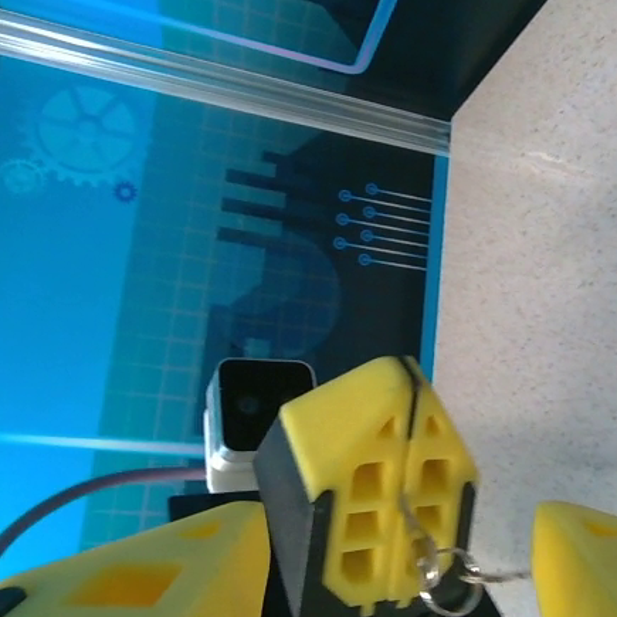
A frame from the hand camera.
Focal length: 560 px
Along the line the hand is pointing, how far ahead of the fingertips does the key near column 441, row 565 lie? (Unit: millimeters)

39 millimeters in the pointing direction.

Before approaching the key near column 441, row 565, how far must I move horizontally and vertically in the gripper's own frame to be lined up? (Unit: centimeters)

It's 1.2 centimeters right and 5.4 centimeters down.

